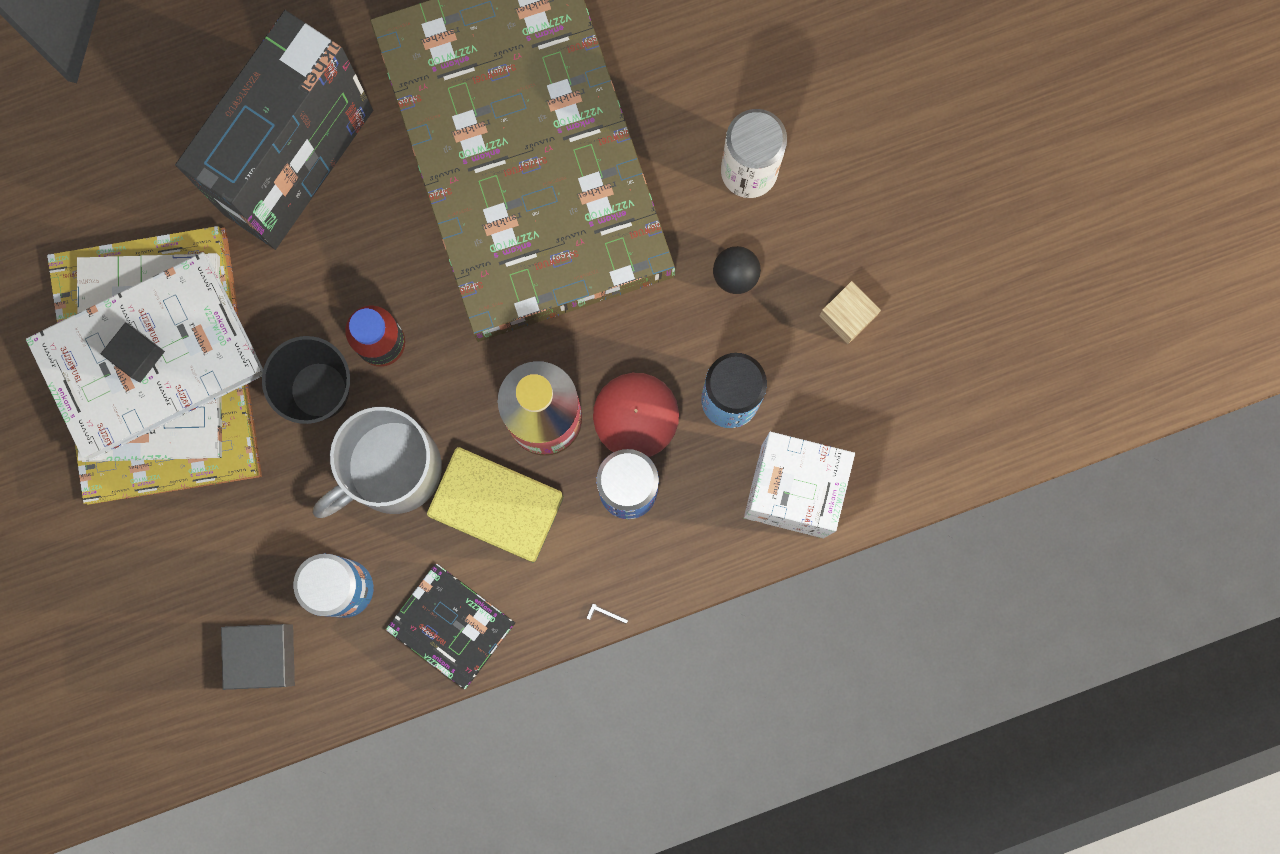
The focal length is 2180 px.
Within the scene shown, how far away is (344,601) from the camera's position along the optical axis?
72.90 inches

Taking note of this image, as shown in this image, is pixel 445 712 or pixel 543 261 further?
pixel 445 712

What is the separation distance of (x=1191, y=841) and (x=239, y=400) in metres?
1.491

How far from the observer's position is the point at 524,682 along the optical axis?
285.7 cm

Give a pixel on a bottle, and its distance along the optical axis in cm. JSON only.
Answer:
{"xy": [375, 336], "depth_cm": 190.2}

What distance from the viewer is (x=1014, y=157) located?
2.026m

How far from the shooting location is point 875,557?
2.873 meters

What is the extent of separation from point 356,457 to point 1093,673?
1251mm

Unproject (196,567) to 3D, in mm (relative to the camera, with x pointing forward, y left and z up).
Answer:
(1988, 405, -128)

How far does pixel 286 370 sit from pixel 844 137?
1.830 ft

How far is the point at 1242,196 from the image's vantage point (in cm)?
202.2

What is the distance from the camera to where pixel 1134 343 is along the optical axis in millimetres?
2009

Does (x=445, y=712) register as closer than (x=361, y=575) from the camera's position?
No

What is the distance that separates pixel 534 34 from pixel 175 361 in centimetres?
43.8

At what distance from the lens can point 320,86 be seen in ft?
5.994

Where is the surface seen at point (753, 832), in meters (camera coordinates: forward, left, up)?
(2.642, -0.138, -0.492)

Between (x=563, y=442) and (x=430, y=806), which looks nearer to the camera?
(x=563, y=442)

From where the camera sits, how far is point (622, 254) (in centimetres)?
196.2
